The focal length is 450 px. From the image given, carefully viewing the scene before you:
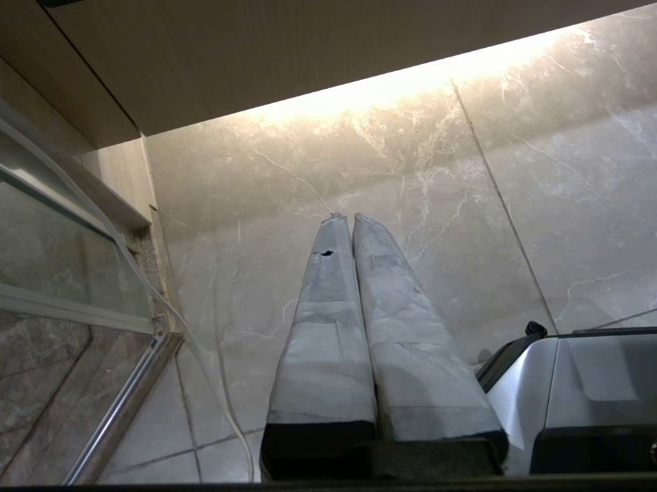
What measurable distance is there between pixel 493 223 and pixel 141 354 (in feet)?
1.945

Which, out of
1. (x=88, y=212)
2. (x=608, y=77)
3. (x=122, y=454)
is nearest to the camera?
(x=88, y=212)

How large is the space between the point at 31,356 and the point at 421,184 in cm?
66.8

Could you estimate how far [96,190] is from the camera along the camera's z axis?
0.527 m

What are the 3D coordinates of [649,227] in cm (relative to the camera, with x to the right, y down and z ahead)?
(53.5, -3.0, 75.9)

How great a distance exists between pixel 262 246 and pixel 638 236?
2.048 ft

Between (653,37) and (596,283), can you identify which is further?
(653,37)

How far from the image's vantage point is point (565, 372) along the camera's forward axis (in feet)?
1.494

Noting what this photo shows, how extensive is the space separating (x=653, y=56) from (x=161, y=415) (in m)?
1.063

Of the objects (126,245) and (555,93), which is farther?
(555,93)

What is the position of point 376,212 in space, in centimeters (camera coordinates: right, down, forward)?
(8.0, -5.5, 76.3)

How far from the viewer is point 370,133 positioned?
0.797 meters

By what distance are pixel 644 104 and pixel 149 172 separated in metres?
0.888

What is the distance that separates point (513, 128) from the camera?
80.4 centimetres

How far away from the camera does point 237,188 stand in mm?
764

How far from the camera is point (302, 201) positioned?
76.0 centimetres

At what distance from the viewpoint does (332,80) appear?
564mm

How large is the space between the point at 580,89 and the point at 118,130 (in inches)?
30.92

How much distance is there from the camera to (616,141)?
80.1 cm

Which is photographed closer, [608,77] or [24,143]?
[24,143]

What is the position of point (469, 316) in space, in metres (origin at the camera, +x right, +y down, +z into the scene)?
(0.224, 0.113, 0.715)

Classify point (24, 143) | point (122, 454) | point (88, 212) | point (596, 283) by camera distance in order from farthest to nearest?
point (596, 283)
point (122, 454)
point (88, 212)
point (24, 143)

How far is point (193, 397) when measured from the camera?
661 millimetres
